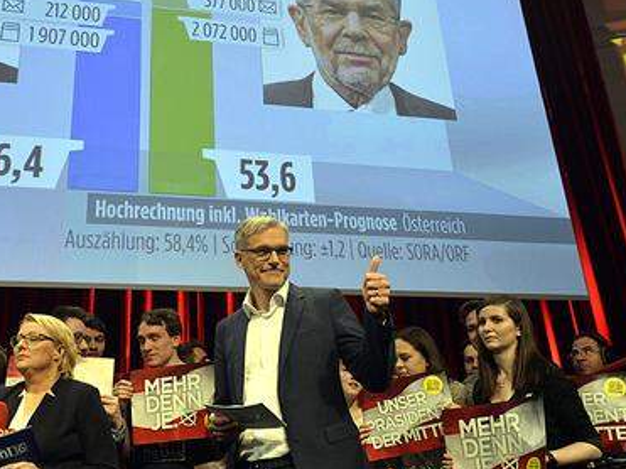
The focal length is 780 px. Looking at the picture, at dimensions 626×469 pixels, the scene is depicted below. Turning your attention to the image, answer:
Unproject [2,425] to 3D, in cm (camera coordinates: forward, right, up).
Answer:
(229, -95, -59)

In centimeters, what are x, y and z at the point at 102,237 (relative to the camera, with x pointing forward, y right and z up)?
(387, -107, -1)

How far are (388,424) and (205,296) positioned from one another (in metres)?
3.16

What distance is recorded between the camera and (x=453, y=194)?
4638mm

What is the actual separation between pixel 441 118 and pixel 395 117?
1.08 ft

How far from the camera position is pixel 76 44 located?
4203mm

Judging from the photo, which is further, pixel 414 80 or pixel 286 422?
pixel 414 80

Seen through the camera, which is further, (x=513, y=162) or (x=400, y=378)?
(x=513, y=162)

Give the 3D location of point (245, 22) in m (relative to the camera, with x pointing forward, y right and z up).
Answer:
(4.64, -0.40, 1.26)

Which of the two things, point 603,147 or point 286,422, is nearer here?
point 286,422

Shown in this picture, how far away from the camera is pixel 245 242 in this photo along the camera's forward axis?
220cm

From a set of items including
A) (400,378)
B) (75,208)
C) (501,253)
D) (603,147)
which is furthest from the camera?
(603,147)

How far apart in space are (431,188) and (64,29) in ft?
7.42

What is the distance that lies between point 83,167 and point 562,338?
15.7ft

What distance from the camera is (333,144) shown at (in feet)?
14.7

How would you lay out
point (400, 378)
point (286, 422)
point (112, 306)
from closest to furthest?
1. point (286, 422)
2. point (400, 378)
3. point (112, 306)

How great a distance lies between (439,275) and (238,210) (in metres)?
1.17

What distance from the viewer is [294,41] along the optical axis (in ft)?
15.4

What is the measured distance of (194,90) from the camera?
4.33 meters

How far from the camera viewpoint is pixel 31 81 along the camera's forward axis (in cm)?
402

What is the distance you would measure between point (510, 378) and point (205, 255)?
184 cm

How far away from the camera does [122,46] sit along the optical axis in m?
4.29

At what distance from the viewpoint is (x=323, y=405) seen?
207cm
